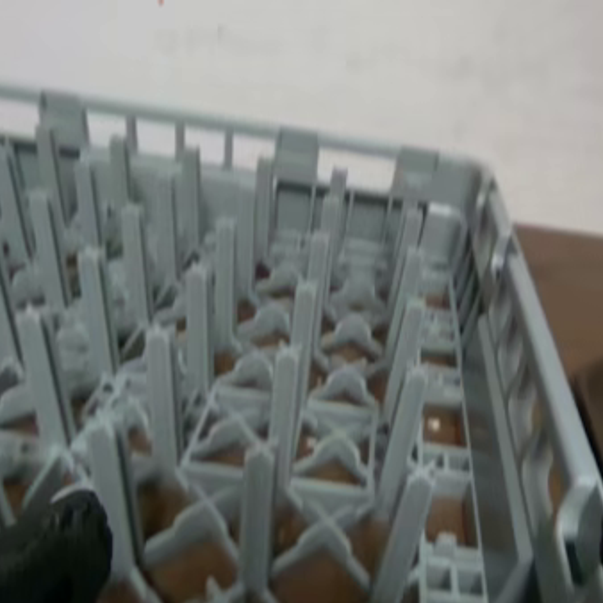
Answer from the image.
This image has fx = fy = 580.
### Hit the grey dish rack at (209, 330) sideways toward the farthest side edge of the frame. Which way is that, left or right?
right

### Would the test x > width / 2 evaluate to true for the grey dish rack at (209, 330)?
no

